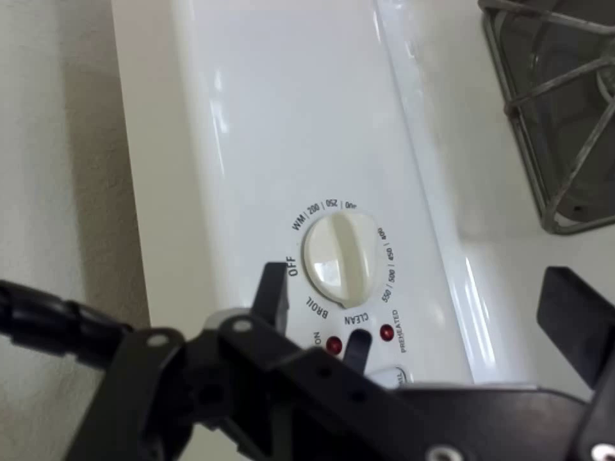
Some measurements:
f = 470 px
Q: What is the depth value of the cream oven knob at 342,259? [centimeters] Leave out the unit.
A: 25.3
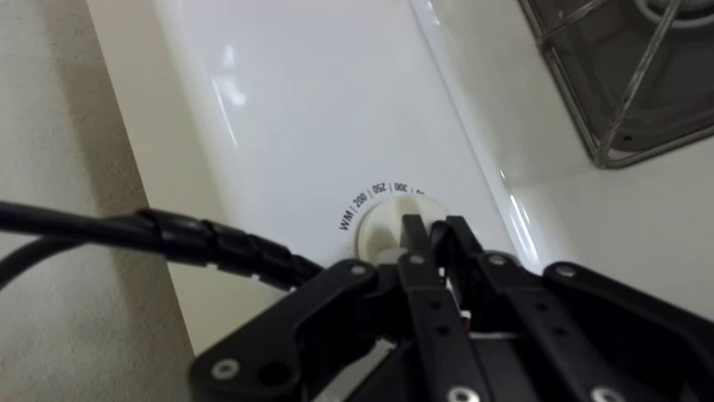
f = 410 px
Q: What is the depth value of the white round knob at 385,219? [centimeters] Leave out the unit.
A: 19.0
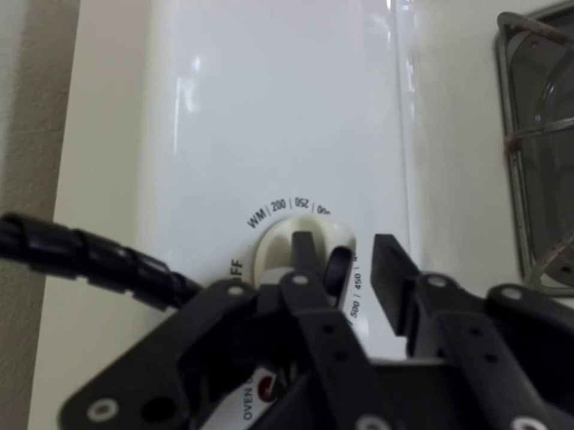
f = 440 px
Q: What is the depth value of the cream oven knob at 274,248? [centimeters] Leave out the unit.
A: 17.9
